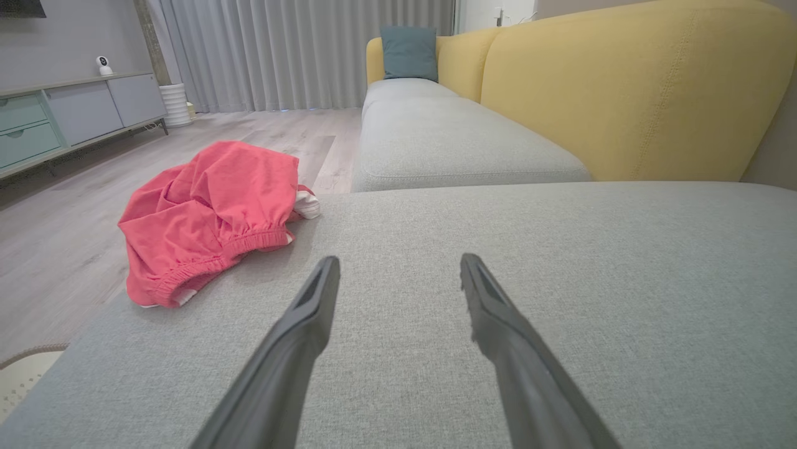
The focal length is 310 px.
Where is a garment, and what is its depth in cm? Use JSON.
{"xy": [209, 214], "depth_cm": 31.9}
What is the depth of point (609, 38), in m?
0.690
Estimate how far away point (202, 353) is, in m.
0.232
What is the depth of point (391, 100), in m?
1.466
